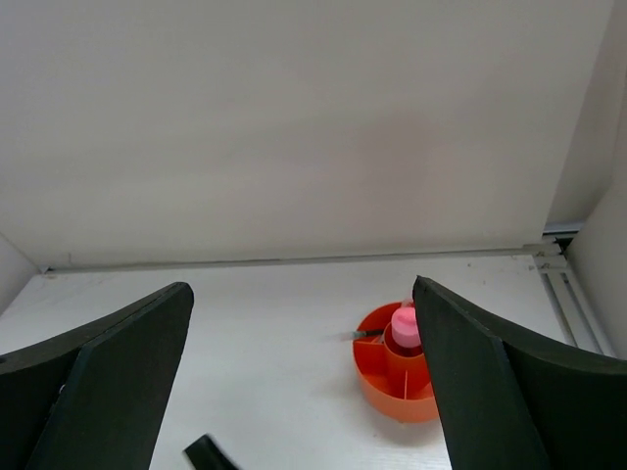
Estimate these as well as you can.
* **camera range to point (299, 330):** 67.1cm
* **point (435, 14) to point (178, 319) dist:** 50.1cm
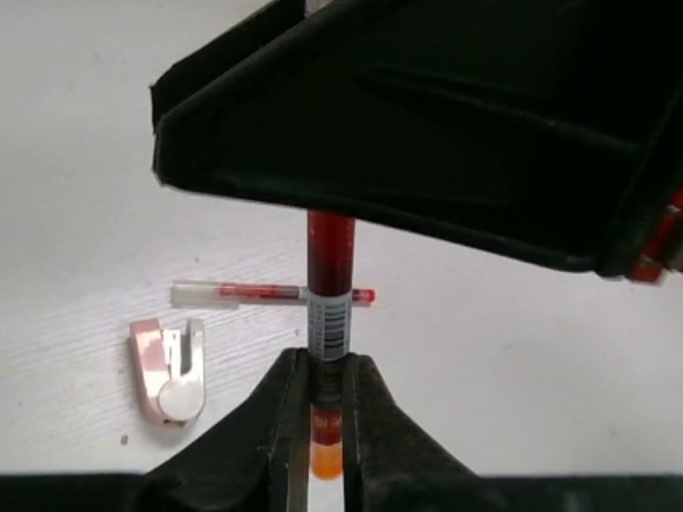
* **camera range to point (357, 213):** 10.7cm
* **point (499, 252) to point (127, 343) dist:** 31.0cm
